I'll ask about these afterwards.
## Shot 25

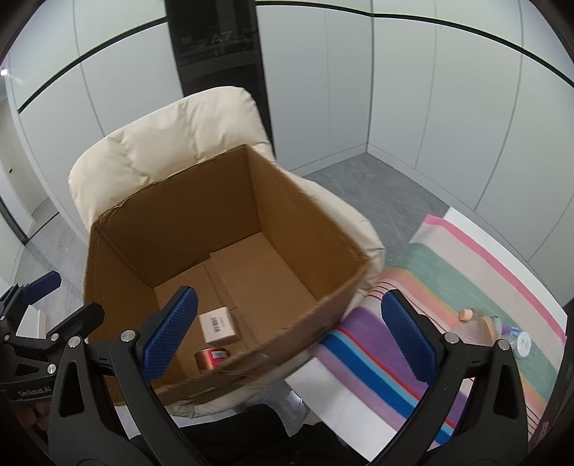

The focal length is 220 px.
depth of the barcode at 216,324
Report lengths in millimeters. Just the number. 310
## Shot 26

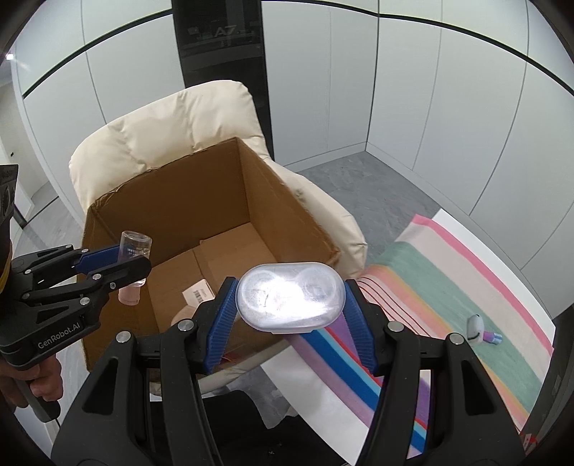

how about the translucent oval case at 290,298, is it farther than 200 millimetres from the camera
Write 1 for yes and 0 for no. 0
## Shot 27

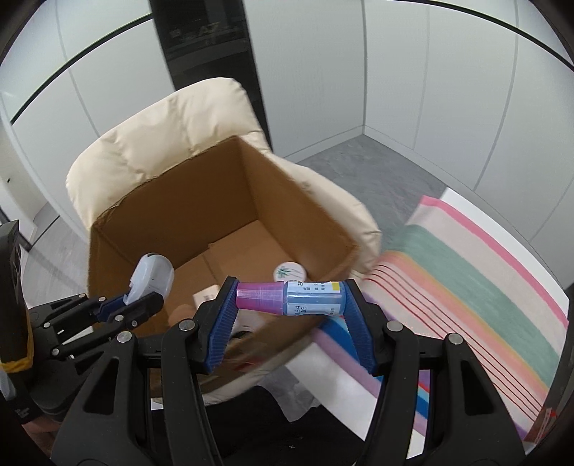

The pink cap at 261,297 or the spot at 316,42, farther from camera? spot at 316,42
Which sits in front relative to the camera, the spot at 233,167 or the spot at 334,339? spot at 334,339
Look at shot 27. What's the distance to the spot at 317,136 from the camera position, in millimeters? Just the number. 1277
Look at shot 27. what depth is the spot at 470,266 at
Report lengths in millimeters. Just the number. 314
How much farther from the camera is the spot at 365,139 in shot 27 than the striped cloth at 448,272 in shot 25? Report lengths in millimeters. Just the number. 1088
